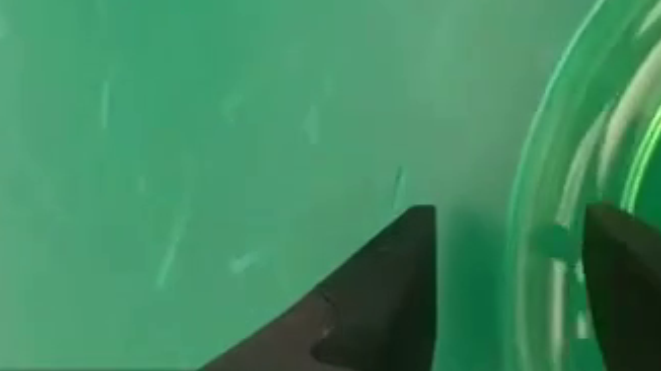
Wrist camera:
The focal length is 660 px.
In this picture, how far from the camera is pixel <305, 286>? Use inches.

5.2

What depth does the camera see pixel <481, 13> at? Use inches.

4.7

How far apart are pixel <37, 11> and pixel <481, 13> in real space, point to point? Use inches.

3.8

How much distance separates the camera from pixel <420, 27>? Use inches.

4.8

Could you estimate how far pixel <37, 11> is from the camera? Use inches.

5.9

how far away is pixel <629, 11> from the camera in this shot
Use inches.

4.2

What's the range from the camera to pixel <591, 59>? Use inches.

4.3

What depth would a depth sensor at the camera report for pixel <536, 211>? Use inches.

4.4

